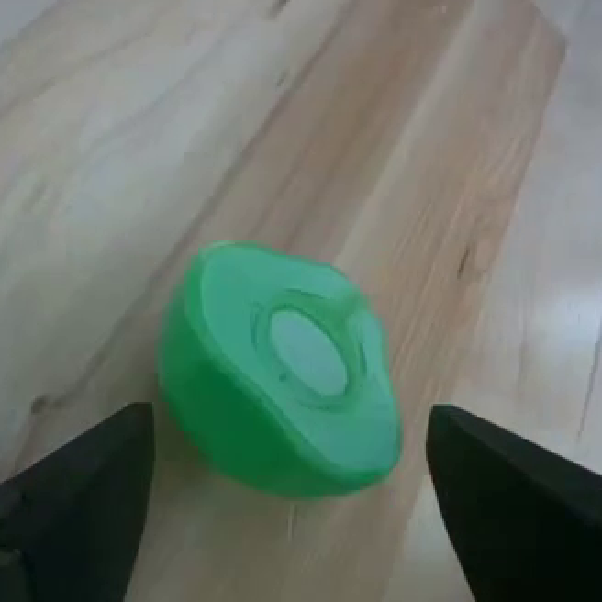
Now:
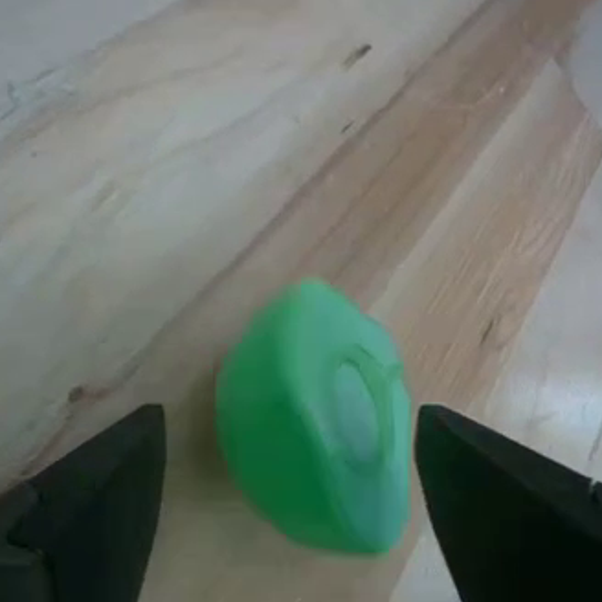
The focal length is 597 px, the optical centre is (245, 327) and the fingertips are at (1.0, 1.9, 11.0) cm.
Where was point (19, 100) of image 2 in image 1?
out of view
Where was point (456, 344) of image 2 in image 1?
[432, 277]
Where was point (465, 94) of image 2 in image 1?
[404, 21]
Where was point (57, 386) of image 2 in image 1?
[18, 401]
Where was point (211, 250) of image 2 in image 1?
[157, 233]
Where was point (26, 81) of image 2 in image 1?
out of view
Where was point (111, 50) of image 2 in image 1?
[15, 49]
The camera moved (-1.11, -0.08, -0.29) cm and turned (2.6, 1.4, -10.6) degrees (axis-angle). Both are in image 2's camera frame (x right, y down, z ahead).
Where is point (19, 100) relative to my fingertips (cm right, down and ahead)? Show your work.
Match in image 1: out of view, so can't triangulate
Estimated depth ≈ 11.6 cm
Right of the camera = (x − centre x) × depth / focal length = (19 − 245) × 11.6 / 597 = -4.4 cm
Down from the camera = (y − centre y) × depth / focal length = (100 − 327) × 11.6 / 597 = -4.4 cm
Offset = (right, down, depth) − fingertips = (-4.4, -4.4, 11.6) − (1.0, 1.9, 11.0) = (-5.4, -6.3, 0.6) cm
Between the fingers? no
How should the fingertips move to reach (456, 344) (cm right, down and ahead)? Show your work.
Match in image 1: (432, 277)
Lens distortion: small
With the camera's turn undone = (432, 277) rotated by (-2.6, -1.4, 10.6) degrees = (419, 338)
Disparity in x = 419 − 456 = -37 px
Pixels from centre = 419 − 245 = 174 px
Depth = (focal length × move right − pixels from centre × move ahead) / disparity = (597 × (-1.11) − 174 × (-0.29)) / (-37) = (-662.67 − (-50.46)) / (-37) = -612.21 / (-37) = 16.5 cm
Right of the camera = (x − centre x) × depth / focal length = (456 − 245) × 16.5 / 597 = 5.8 cm
Down from the camera = (y − centre y) × depth / focal length = (344 − 327) × 16.5 / 597 = 0.5 cm
Offset = (right, down, depth) − fingertips = (5.8, 0.5, 16.5) − (1.0, 1.9, 11.0) = (4.8, -1.4, 5.5) cm
Between the fingers? no
